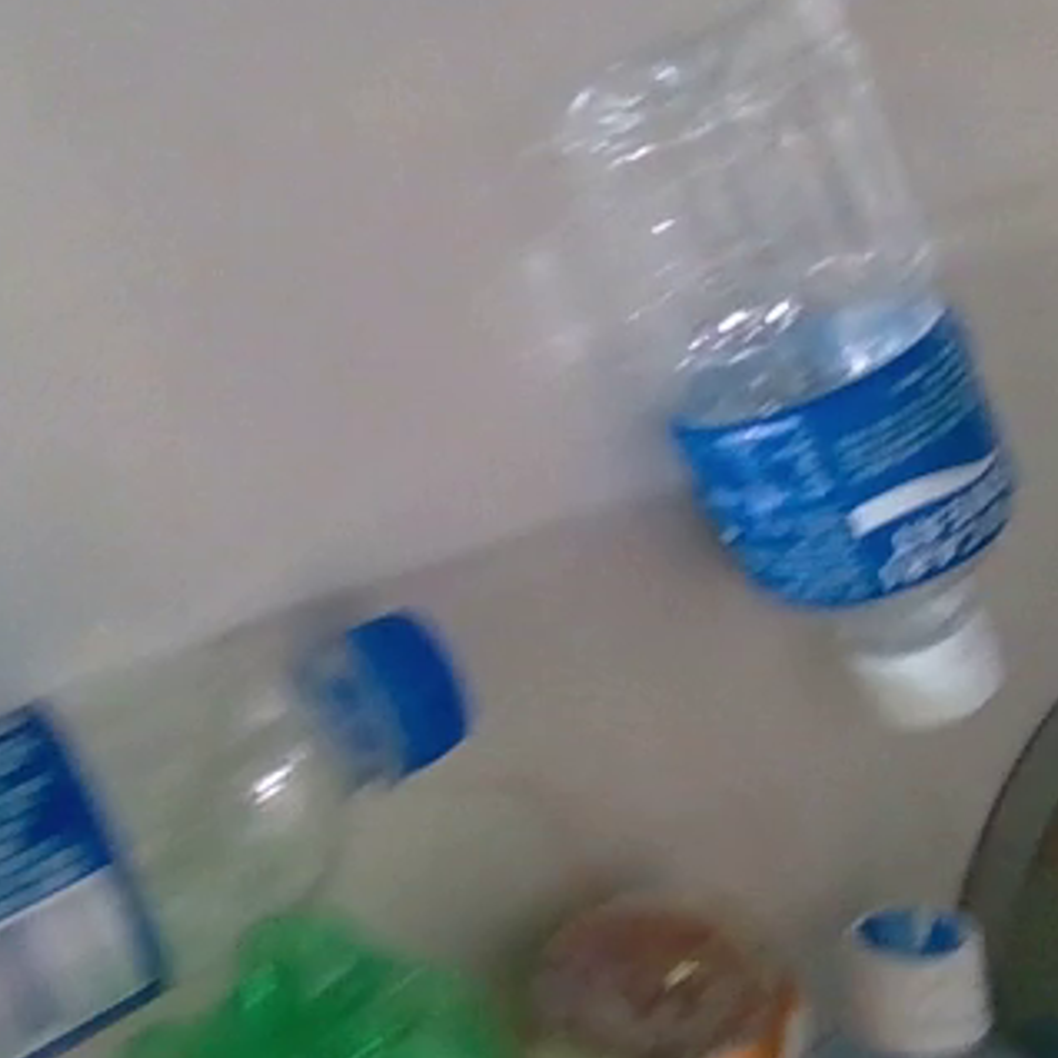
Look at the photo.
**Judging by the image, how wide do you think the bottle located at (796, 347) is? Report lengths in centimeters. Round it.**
Roughly 6cm.

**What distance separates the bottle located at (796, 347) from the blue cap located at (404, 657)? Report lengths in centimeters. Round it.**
Roughly 10cm.

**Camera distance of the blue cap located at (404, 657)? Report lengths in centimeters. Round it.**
Roughly 25cm.

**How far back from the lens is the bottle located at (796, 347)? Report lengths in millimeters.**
Roughly 253mm.

